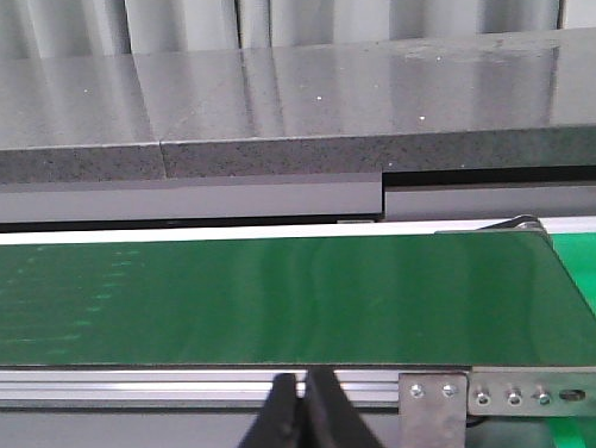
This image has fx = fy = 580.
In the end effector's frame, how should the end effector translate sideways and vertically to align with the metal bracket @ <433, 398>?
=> Right: 2.5 in, then down: 4.0 in
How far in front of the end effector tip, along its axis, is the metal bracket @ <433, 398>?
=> Approx. 6.1 in
